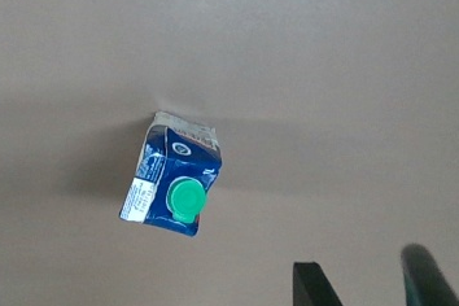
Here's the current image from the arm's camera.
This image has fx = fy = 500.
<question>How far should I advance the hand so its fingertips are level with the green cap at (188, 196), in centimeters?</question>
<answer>About 24.6 cm</answer>
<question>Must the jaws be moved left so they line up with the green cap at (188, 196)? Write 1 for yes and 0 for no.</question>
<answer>0</answer>
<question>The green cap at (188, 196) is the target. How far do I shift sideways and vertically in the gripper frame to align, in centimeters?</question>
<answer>Right by 2.2 cm, down by 5.8 cm</answer>
